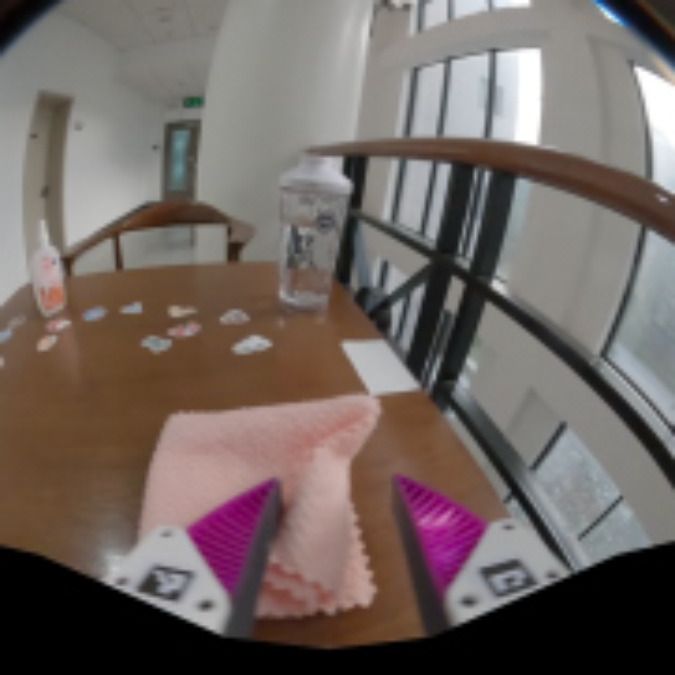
I need to know if the surface at 449,494 is closer than 30 cm to the camera. Answer yes or no. Yes
is the surface at 542,326 nearer to camera compared to the surface at 523,389
Answer yes or no. Yes
If you measured from the camera, would the surface at 259,102 or the surface at 538,300 be closer? The surface at 259,102
distance from camera to the surface at 296,274? No need to be exact. 43 cm
Quick one: depth of the surface at 494,348? No need to be exact. 334 cm
Measure the surface at 538,300 to the surface at 259,102, straight line. No need to be exact. 313 cm
